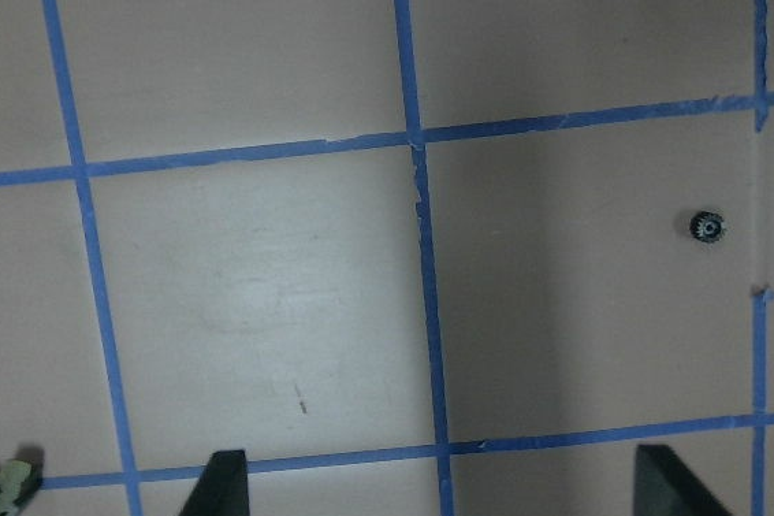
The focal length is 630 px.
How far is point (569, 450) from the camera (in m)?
0.477
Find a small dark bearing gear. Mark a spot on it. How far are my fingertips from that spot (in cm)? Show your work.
Where the fingertips would meet: pixel (436, 459), depth: about 16.0 cm
Small dark bearing gear: pixel (707, 226), depth: about 44.3 cm
Forward = object depth - fingertip depth = 44.3 - 16.0 = 28.3 cm
Right of the fingertips: about 21.1 cm
Down from the fingertips: about -6.0 cm
Total distance = sqrt(forward^2 + right^2 + down^2) = sqrt(28.3^2 + 21.1^2 + (-6.0)^2) = 35.8 cm
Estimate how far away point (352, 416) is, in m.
0.472
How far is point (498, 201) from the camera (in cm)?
44.1
